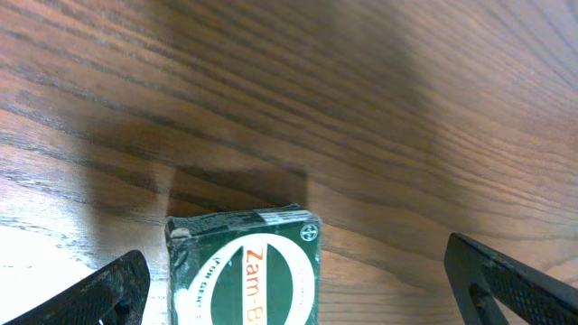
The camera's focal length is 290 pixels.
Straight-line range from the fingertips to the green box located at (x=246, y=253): 0.7 inches.
